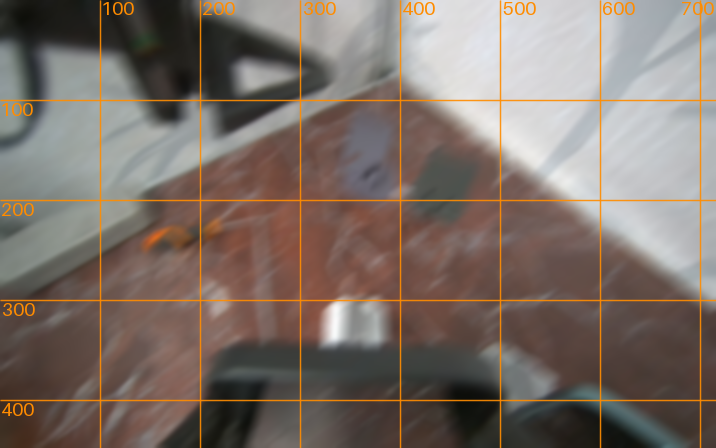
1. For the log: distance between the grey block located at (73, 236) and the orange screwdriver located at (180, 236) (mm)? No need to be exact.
roughly 122 mm
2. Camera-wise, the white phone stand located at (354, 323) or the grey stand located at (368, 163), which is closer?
the white phone stand
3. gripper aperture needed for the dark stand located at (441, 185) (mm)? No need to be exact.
roughly 63 mm
